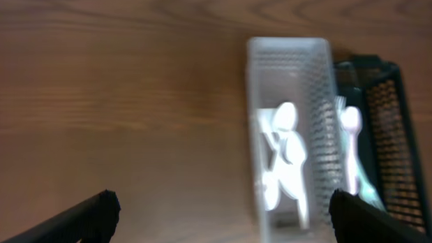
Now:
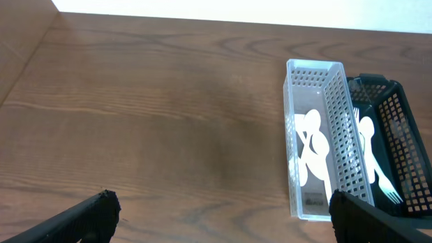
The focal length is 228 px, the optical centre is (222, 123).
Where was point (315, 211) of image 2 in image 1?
[287, 234]
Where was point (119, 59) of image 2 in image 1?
[6, 41]
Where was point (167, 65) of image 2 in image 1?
[83, 47]
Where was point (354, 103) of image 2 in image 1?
[338, 91]
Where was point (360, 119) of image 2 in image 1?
[344, 111]
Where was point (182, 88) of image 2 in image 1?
[109, 82]
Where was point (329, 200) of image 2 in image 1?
[303, 219]
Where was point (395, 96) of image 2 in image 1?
[390, 81]
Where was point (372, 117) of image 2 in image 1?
[358, 106]
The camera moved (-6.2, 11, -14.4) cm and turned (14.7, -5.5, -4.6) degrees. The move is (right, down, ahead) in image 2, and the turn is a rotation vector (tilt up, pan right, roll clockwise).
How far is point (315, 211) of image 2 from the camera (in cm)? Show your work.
In image 1: (287, 234)
Lens distortion: small
Corrected for the turn = (287, 234) rotated by (-14.7, 5.5, 4.6) degrees = (313, 332)
Shift in y = 332 - 211 = 121 px
Pixels from centre = 332 - 123 = 209 px
Depth = (focal length * move down - pixels from centre * move ahead) / shift = (228 * 11 - 209 * (-14.4)) / 121 = (2508 - (-3009.6)) / 121 = 5517.6 / 121 = 45.6 cm
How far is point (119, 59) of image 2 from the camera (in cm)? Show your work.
In image 1: (6, 41)
Lens distortion: small
Corrected for the turn = (6, 41) rotated by (-14.7, 5.5, 4.6) degrees = (59, 93)
Shift in x = 59 - 119 = -60 px
Pixels from centre = 59 - 222 = -163 px
Depth = (focal length * move right - pixels from centre * move ahead) / shift = (228 * (-6.2) - (-163) * (-14.4)) / (-60) = (-1413.6 - 2347.2) / (-60) = -3760.8 / (-60) = 62.7 cm
